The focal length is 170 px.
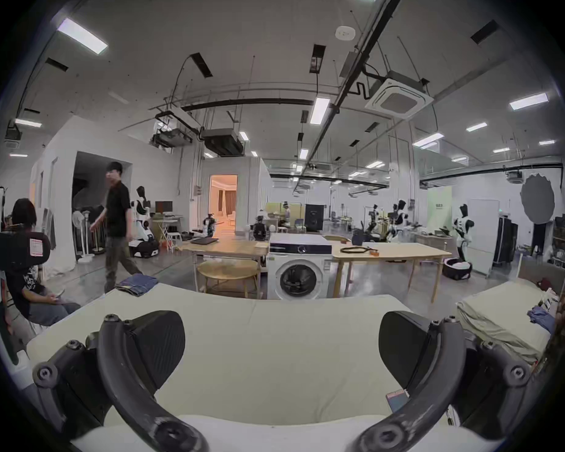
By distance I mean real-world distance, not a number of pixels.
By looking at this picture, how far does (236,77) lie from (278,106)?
2468mm

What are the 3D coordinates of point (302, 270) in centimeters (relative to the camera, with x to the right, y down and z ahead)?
(18.9, 43.0, 163.6)

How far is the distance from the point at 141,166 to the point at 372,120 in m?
8.829

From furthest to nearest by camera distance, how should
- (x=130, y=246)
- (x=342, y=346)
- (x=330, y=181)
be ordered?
(x=330, y=181) → (x=130, y=246) → (x=342, y=346)

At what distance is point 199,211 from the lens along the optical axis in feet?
21.083

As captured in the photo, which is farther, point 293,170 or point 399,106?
point 293,170

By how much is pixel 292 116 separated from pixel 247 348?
8.019m

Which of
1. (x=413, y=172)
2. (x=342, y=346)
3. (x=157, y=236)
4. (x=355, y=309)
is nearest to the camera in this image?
(x=342, y=346)

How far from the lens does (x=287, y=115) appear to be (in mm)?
6585

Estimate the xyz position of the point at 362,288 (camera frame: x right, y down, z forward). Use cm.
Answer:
(134.1, 103.8, 260.7)

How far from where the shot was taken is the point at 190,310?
32.48 inches

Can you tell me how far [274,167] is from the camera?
28.888 feet

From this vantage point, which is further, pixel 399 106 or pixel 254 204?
pixel 254 204

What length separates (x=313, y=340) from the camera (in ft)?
2.263

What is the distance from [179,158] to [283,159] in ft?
16.951

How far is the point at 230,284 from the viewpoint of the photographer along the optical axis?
2417 millimetres

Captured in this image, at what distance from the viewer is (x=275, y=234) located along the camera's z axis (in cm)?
202.0

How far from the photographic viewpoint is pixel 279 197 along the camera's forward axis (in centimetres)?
845.3

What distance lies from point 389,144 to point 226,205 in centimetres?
734.1

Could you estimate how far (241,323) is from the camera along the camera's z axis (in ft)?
2.597

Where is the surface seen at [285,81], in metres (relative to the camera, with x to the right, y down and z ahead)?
(0.100, -4.263, 4.003)

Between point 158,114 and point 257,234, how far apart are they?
14.578 feet
